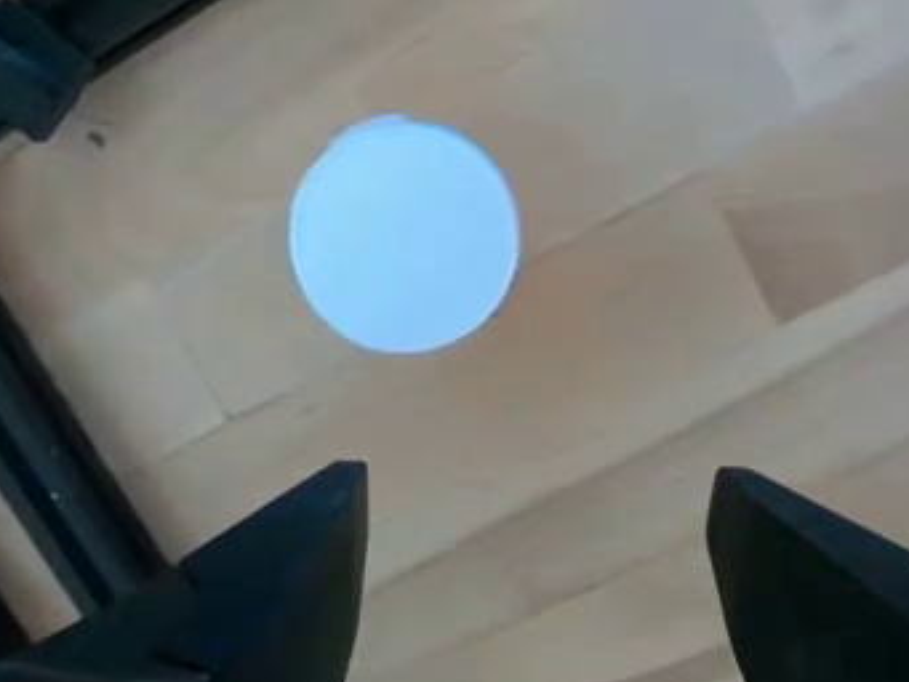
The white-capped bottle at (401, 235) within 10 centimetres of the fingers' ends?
Yes.
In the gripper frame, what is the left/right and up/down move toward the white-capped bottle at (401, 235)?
Left by 2.2 centimetres / up by 2.0 centimetres.
